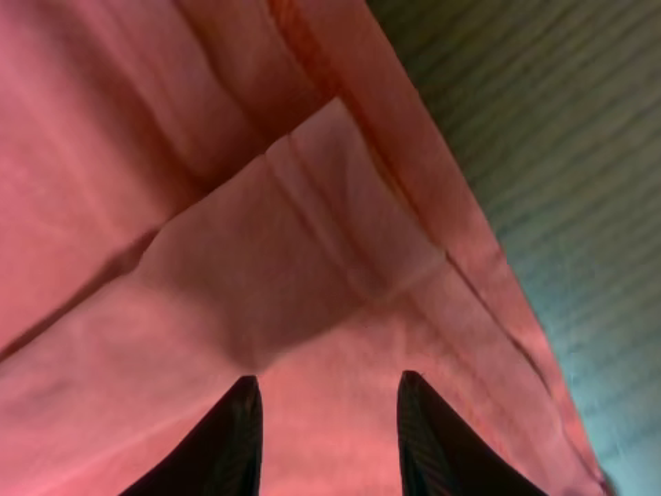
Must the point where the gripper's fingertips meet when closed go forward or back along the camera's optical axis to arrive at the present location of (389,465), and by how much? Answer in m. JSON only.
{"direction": "forward", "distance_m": 0.028}

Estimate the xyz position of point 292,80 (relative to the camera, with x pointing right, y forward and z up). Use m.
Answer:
(-0.008, 0.097, 0.036)

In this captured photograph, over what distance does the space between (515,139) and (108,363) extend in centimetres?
11.7

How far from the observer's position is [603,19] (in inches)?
3.46

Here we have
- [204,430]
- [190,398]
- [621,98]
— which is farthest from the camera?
[190,398]

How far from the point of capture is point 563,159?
3.80 inches

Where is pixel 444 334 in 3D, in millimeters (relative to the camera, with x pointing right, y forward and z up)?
(28, 110, -21)

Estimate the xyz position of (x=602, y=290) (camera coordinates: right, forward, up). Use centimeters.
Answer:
(6.4, 10.4, -1.0)

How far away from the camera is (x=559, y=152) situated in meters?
0.096

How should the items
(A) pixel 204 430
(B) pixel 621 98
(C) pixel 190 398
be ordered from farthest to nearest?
(C) pixel 190 398, (B) pixel 621 98, (A) pixel 204 430

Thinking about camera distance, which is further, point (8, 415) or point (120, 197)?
point (8, 415)

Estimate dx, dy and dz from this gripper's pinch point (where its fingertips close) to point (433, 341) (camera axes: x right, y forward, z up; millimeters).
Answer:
(26, 15, 12)

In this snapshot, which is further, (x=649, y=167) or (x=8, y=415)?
(x=8, y=415)

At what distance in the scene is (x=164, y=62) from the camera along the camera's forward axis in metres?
0.099

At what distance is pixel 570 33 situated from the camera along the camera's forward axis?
0.089m

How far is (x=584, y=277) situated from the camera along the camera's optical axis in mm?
104

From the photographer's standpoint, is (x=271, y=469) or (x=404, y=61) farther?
(x=271, y=469)

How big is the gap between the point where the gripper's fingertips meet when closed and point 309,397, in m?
0.023

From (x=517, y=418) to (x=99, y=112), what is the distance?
0.128 m

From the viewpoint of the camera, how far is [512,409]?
115 mm

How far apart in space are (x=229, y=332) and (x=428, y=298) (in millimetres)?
50

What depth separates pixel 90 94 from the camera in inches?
4.03

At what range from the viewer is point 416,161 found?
0.099 meters

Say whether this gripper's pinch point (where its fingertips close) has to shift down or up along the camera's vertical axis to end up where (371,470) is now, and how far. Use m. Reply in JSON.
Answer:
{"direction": "down", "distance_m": 0.028}

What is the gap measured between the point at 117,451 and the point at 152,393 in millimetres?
26

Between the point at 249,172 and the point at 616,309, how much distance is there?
0.300 ft

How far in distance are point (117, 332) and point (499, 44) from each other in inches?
4.51
